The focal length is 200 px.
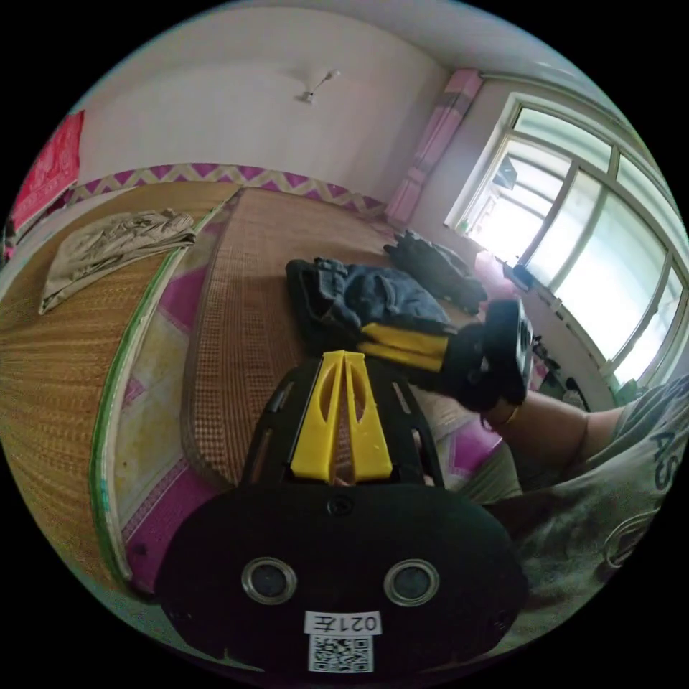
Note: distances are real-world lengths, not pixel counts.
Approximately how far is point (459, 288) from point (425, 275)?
16.5 centimetres

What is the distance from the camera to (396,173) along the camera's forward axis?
5.708ft

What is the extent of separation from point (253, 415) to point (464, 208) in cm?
222.9

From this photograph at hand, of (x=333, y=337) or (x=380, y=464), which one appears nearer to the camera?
(x=380, y=464)

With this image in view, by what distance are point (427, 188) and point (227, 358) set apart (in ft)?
7.856

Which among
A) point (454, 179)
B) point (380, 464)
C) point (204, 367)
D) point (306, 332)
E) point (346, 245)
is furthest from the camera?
point (454, 179)

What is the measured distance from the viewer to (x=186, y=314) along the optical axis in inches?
11.88

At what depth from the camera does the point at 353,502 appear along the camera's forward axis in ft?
0.155

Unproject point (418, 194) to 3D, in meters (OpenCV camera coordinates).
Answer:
(0.747, -1.651, 1.712)

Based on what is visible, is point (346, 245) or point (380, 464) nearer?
point (380, 464)

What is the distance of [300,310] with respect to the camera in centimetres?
37.0

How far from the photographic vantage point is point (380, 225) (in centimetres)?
175.6

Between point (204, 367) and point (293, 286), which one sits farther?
point (293, 286)

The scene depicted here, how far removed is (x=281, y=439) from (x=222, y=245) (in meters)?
0.611

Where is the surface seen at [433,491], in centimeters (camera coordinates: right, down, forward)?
(2.5, 4.2, 4.9)

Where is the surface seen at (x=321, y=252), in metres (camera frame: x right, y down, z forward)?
(-0.094, -0.342, 0.664)

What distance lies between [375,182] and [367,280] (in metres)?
2.169

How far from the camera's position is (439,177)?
4.851 feet

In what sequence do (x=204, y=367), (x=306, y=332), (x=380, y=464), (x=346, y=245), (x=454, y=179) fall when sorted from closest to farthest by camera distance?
(x=380, y=464)
(x=204, y=367)
(x=306, y=332)
(x=346, y=245)
(x=454, y=179)

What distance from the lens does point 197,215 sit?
1.789ft

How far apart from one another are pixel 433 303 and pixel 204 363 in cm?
51.6

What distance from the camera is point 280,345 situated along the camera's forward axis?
0.327m

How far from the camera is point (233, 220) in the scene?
0.626 metres
